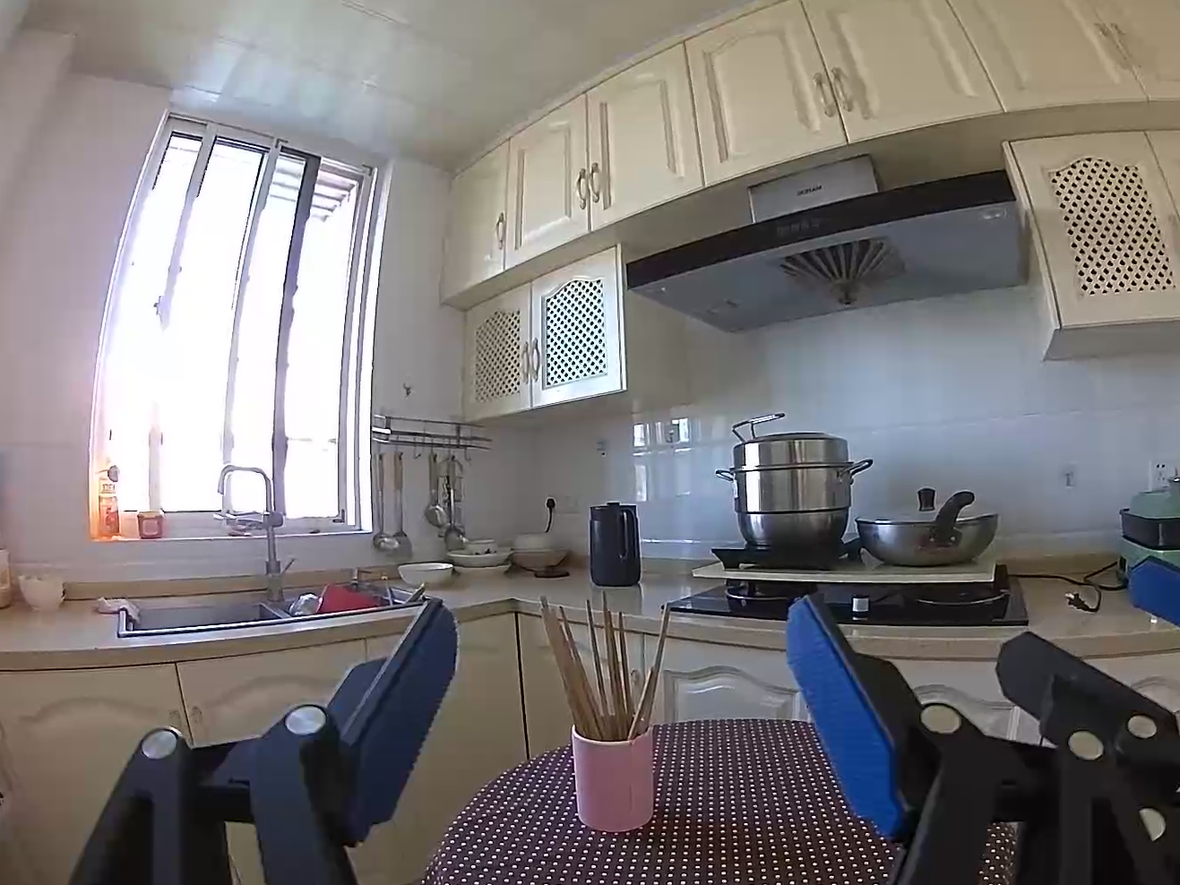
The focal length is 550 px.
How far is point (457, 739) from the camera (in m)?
1.194
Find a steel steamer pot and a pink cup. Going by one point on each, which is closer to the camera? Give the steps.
Steel steamer pot: at (791, 477), depth ≈ 115.2 cm
Pink cup: at (612, 773), depth ≈ 47.9 cm
Comparison: 47.9 < 115.2
Answer: pink cup
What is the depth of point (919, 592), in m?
1.005
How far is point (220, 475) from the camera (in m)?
1.274
